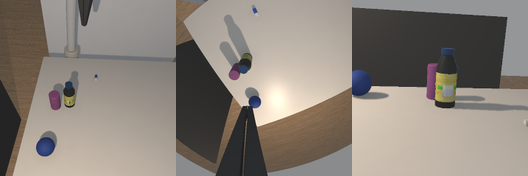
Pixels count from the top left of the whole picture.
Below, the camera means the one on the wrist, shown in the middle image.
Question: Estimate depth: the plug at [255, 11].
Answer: Around 14.8 in.

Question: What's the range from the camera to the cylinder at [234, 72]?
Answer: It's about 17.0 in away.

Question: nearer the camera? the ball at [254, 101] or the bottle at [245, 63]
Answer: The bottle is closer to the camera.

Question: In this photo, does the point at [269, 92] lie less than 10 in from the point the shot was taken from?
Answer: no

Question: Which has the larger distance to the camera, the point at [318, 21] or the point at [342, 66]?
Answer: It's the point at [342, 66].

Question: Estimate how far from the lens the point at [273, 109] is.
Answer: Around 26.3 in.

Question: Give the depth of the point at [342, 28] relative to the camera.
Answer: It's roughly 16.4 in from the lens.

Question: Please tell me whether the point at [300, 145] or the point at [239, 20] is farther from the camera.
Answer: That would be the point at [300, 145].

